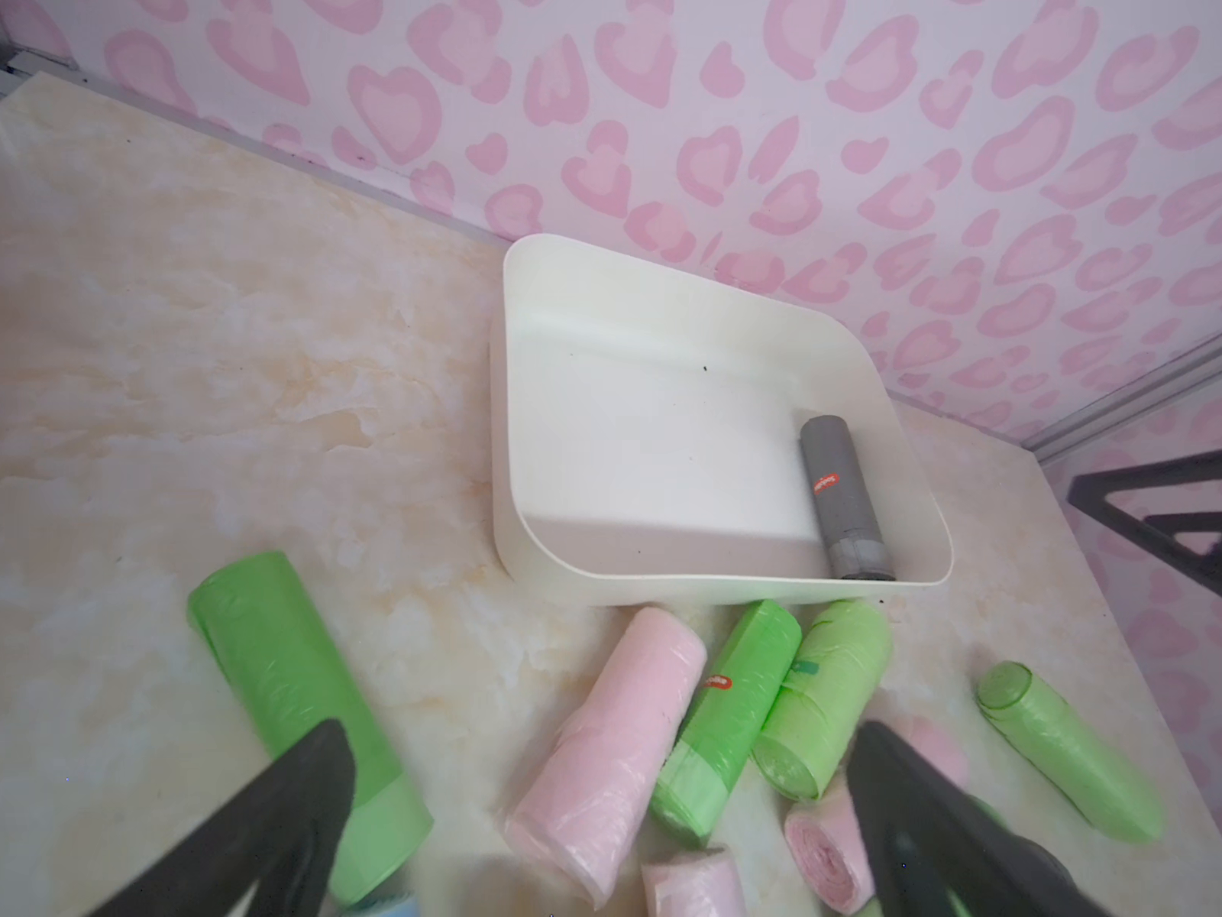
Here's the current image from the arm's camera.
Who's closer to the camera, the pale green roll at <704, 762> or the light green roll at <842, 660>?
=> the pale green roll
Is the pale green roll at <704, 762> more than 3cm wide, edge to edge?
=> yes
How much distance lies between the pale green roll at <704, 762> and the light green roll at <842, 660>, point to point? In centimetres, please.
=> 12.5cm
How long is the pale green roll at <704, 762> in reality? In centimetres, please.
=> 14.6cm
